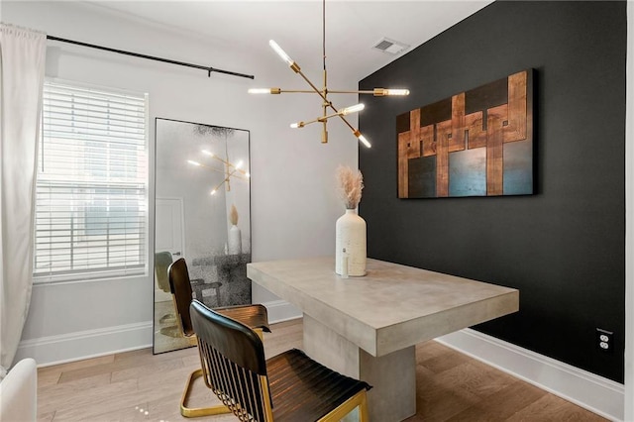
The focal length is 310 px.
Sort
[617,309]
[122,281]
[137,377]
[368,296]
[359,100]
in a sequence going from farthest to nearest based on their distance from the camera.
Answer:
[359,100]
[122,281]
[137,377]
[617,309]
[368,296]

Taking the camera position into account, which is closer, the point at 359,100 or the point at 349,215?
the point at 349,215

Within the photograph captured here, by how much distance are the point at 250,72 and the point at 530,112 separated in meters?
2.54

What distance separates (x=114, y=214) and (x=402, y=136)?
280cm

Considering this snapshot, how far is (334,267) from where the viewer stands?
218cm

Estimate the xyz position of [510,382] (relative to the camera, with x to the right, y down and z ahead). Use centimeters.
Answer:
(136, 120, 218)

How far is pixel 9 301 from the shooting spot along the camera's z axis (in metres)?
2.21

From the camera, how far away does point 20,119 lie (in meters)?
2.21

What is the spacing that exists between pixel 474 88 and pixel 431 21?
72cm

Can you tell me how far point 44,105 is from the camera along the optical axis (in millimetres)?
2396

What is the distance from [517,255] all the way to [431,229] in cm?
79

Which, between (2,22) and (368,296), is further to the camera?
(2,22)

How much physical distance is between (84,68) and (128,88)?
0.32 m

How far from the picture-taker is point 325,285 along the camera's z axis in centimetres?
169

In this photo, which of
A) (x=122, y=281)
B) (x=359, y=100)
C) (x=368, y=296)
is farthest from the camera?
(x=359, y=100)

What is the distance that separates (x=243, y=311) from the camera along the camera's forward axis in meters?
2.20

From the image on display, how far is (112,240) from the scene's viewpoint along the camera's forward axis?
2.63 metres

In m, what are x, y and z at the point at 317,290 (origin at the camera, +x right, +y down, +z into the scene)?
(0.00, 0.41, 1.59)

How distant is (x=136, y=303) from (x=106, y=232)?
26.5 inches

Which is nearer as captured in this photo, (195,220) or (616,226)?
(616,226)

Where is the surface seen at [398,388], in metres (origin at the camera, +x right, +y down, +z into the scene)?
(0.47, 1.02, 1.78)

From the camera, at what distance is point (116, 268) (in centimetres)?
266

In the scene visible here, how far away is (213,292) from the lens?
9.75ft
